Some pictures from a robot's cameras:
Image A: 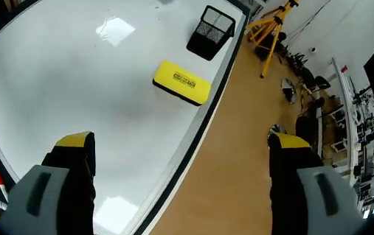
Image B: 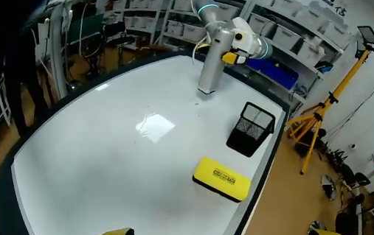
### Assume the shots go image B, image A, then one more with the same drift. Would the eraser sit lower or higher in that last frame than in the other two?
higher

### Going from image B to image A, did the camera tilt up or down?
down

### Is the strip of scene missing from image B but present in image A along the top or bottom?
bottom

